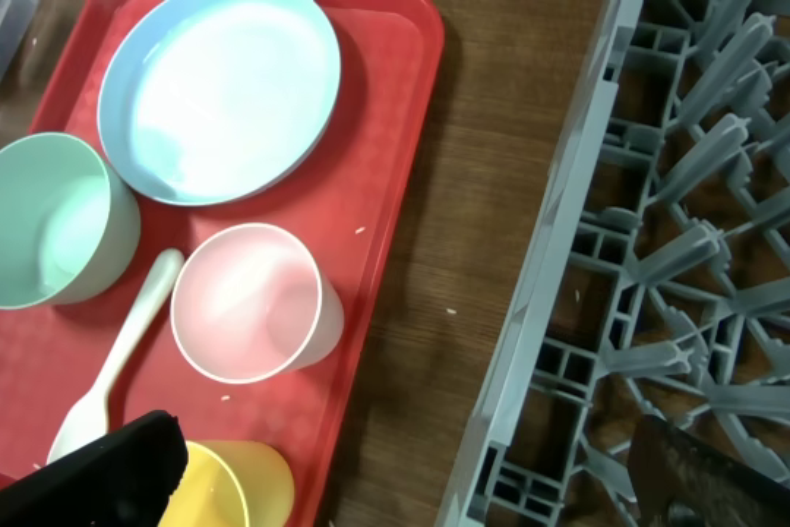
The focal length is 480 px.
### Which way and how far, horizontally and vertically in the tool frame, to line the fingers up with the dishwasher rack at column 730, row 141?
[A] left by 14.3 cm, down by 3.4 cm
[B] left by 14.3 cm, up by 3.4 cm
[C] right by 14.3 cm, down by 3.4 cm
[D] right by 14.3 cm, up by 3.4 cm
[D]

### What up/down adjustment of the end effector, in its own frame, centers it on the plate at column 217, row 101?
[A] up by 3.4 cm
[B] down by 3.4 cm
[A]

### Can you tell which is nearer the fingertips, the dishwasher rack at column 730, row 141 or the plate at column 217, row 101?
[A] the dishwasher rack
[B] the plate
[A]

